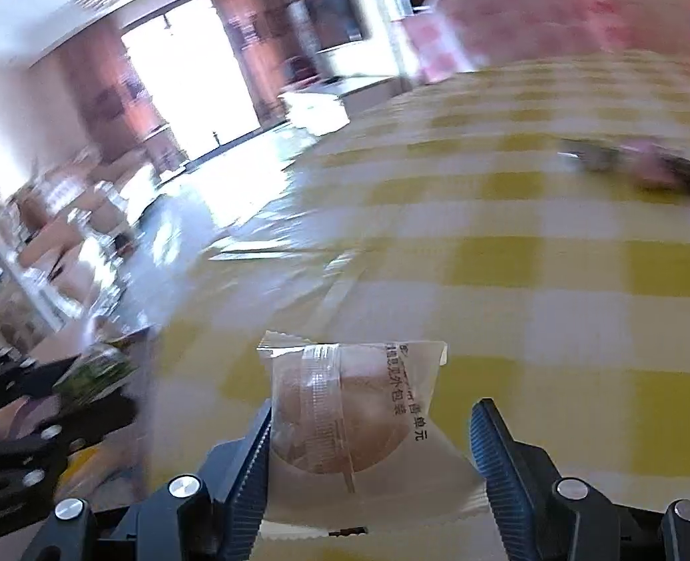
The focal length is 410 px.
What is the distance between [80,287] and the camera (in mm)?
1918

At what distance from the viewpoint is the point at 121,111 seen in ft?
13.838

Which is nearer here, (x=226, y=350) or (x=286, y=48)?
(x=226, y=350)

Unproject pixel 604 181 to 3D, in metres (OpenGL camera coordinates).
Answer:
(0.217, 0.088, -0.291)

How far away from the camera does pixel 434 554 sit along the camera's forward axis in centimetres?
12.7

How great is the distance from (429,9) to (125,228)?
300.0 centimetres

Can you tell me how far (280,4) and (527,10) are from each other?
14.568 ft

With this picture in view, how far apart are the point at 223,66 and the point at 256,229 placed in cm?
503.3

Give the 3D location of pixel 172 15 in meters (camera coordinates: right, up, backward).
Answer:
(-2.156, 3.225, -3.904)

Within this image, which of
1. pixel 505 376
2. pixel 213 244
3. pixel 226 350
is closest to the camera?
pixel 505 376

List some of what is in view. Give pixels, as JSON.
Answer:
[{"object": "clear-wrapped pastry", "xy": [357, 424]}]

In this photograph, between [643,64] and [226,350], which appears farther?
[643,64]

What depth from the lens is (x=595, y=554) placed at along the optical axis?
0.155 ft

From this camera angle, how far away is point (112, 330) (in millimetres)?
1321

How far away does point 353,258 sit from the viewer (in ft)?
1.025

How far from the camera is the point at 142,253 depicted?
10.030ft

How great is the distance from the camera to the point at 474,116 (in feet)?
1.715

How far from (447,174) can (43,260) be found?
263.0cm
